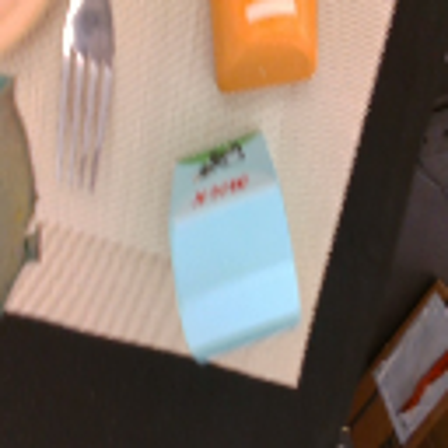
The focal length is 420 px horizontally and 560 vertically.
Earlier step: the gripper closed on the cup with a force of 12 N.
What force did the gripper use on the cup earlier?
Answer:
12 N
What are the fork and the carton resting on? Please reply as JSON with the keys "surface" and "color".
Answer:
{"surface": "woven mat", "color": "cream"}
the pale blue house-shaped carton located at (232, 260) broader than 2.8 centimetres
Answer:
yes
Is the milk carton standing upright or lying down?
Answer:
It is lying down on its side.
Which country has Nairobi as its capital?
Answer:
Kenya
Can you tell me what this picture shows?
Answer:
A pale blue toy milk carton lies on a light woven mat near a fork and an orange object, with a dark surface around the mat.
